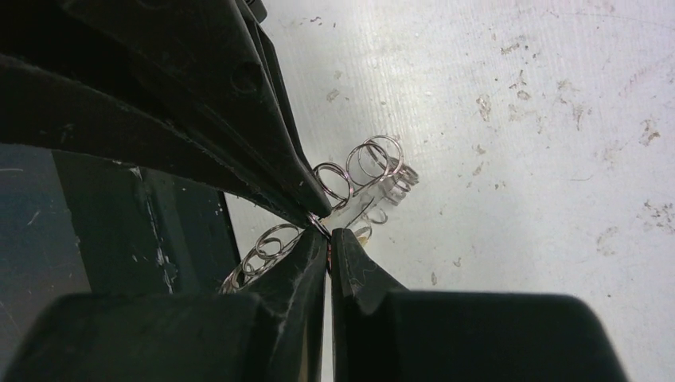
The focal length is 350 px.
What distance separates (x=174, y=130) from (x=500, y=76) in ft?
0.879

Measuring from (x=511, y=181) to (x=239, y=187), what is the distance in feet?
0.800

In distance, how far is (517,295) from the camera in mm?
34

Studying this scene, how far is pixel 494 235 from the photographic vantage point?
0.286 metres

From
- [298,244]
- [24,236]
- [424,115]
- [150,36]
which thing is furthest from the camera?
[24,236]

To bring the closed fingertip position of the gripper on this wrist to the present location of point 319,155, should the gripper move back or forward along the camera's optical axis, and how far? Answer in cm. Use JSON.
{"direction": "forward", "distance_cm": 13.8}

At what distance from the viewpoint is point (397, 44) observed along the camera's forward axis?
27.8 cm

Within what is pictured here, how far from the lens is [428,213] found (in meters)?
0.287

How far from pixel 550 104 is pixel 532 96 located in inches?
0.64

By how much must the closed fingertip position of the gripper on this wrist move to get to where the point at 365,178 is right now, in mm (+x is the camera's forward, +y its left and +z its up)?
(138, -28, 28)

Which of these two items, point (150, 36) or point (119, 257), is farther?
point (119, 257)

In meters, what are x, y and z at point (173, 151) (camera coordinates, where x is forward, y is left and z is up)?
(0.093, 0.044, 0.011)

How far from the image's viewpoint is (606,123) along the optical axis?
27.6cm

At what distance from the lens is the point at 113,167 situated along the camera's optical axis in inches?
11.57

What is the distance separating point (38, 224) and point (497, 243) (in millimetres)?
398

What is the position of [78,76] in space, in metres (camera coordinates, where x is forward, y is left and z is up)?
(0.064, 0.048, 0.022)

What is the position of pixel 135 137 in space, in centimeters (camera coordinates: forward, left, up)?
(8.3, 4.8, 1.3)

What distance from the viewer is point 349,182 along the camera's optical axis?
28.8 centimetres

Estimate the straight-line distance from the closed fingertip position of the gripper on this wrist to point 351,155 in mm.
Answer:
146

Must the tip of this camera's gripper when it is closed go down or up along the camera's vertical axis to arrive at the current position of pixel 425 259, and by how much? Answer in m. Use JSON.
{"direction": "down", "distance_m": 0.039}

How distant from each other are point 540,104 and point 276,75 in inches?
9.22

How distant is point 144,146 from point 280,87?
0.069 meters

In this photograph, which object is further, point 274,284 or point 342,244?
point 342,244

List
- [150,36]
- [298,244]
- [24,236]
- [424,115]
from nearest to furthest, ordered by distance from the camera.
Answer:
[150,36] < [298,244] < [424,115] < [24,236]

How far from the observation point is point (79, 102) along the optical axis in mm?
67

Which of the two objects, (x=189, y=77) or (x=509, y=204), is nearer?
(x=189, y=77)

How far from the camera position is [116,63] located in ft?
0.243
